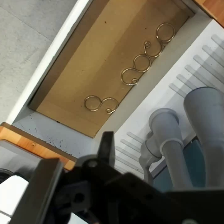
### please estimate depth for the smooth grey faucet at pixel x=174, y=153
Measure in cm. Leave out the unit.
28.6

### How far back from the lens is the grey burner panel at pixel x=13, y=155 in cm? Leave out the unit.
40.6

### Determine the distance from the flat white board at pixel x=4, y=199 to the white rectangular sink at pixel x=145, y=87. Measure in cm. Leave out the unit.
30.4

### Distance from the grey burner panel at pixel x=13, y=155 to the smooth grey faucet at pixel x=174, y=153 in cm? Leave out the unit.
27.1

